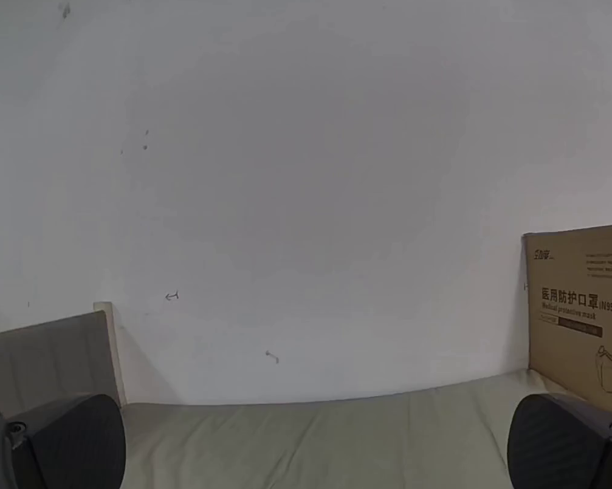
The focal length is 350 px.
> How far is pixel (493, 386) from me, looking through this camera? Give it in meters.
Roughly 0.979 m.
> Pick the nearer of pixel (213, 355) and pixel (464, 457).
Pixel (464, 457).
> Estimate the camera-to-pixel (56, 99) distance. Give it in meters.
Roughly 1.205 m.
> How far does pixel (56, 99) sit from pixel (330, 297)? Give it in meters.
Roughly 1.461 m.
